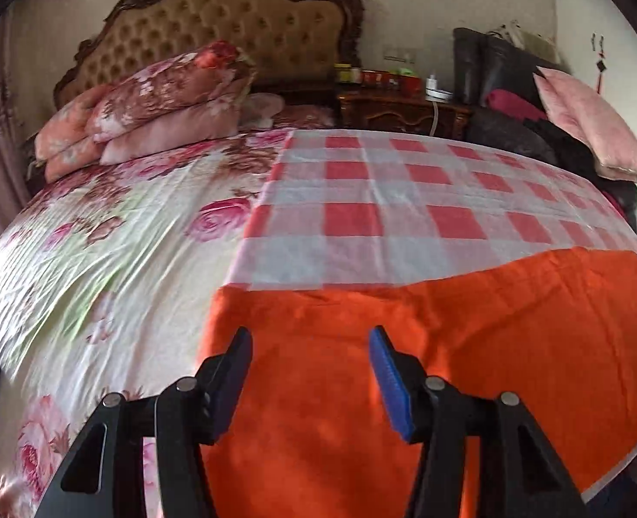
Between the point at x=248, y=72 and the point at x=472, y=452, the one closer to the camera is the point at x=472, y=452.
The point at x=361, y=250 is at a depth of 23 cm.
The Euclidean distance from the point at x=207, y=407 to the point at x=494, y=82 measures 139 cm.
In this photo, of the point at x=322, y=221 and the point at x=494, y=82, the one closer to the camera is the point at x=322, y=221.
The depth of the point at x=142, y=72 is 66 cm.
